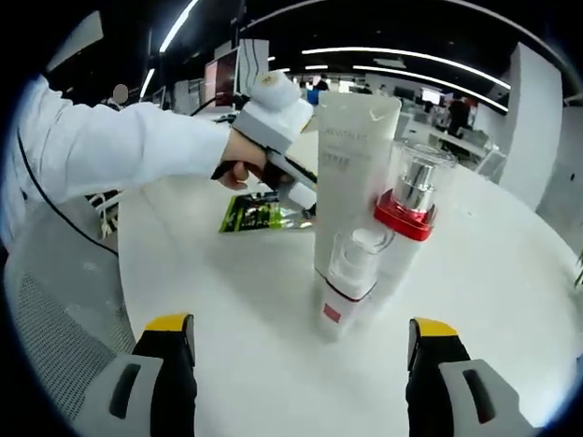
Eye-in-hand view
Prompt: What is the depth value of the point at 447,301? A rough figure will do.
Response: 17cm.

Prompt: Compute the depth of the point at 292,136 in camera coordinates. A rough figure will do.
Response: 19cm.

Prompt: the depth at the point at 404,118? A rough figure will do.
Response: 147cm.

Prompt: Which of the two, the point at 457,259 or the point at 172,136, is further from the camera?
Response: The point at 457,259.

